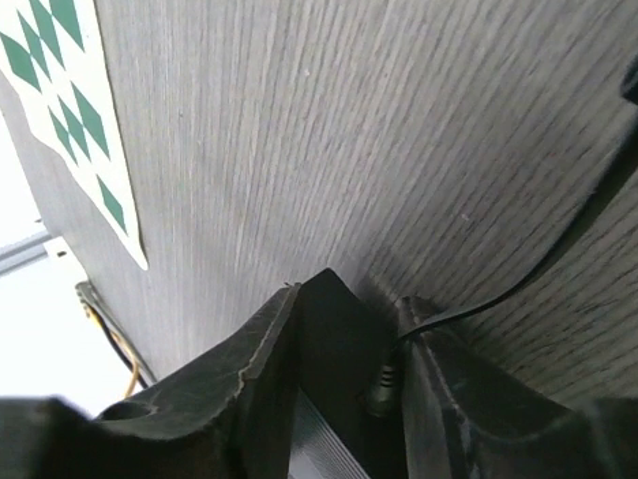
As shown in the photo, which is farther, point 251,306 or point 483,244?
point 251,306

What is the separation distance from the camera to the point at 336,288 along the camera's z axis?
0.16m

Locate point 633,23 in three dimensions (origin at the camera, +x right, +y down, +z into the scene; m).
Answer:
(0.041, -0.028, 0.074)

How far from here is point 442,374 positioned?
9.1 cm

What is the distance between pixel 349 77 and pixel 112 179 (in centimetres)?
26.5

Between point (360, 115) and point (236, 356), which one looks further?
point (360, 115)

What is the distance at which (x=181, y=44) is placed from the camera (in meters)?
0.19

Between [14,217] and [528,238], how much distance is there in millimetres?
882

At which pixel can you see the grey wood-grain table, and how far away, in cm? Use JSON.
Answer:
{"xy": [394, 77], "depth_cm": 11.7}

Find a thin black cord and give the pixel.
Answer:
[584,220]

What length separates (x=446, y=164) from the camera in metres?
0.12

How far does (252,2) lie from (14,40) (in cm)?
32.4

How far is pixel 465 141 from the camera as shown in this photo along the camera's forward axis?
10.8 centimetres

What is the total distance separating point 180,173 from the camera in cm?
25.5

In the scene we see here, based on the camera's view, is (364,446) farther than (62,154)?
No

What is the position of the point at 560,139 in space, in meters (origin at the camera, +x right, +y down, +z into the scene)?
(0.038, -0.016, 0.091)

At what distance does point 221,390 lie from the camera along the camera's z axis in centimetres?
8.6

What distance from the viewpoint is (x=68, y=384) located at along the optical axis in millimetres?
834

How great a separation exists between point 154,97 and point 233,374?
0.17m
